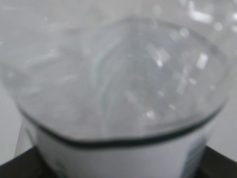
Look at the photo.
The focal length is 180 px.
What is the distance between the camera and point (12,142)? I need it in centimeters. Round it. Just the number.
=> 35
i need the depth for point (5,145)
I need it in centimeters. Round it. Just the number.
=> 34
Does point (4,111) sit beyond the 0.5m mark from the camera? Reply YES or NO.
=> NO.
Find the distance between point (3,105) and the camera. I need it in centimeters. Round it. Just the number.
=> 33
